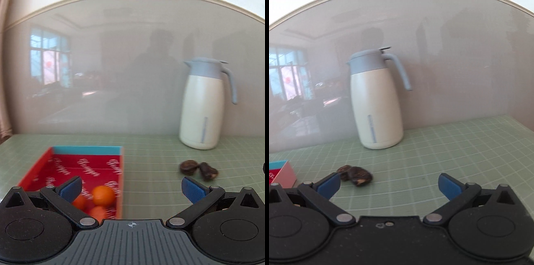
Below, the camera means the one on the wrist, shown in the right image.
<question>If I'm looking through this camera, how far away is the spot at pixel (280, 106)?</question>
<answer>Its depth is about 17.6 inches.</answer>
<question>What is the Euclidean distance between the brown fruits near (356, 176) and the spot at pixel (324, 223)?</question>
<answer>About 9.1 inches, straight-line.</answer>
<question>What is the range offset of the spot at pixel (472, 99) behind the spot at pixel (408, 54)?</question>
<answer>Around 2.6 inches, I think.</answer>
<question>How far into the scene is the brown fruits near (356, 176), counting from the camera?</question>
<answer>Approximately 10.5 inches.</answer>
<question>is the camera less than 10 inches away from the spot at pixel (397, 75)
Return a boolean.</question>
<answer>false</answer>
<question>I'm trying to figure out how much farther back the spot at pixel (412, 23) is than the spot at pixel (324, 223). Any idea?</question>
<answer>Just about 13.8 inches.</answer>
